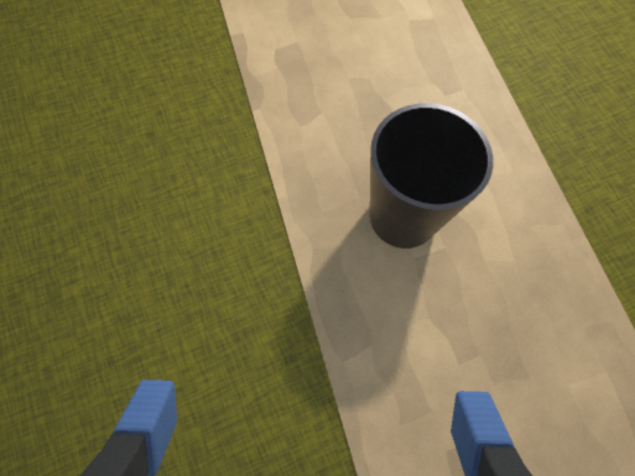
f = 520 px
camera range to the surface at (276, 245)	35.3 centimeters
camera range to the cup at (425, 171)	34.5 centimeters
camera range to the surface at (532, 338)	33.3 centimeters
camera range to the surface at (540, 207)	36.9 centimeters
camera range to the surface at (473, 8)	44.1 centimeters
